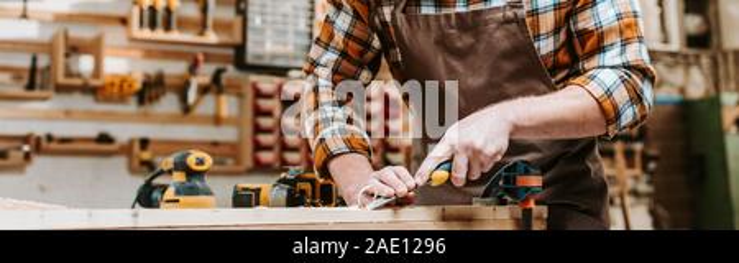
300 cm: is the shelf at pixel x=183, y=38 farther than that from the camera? Yes.
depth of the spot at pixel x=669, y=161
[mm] ~5146 mm.
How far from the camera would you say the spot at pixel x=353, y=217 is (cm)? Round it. ~159 cm.
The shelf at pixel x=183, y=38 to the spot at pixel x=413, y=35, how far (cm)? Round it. ~191 cm.
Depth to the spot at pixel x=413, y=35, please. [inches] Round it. ~86 in.
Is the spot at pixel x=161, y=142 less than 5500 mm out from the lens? Yes.
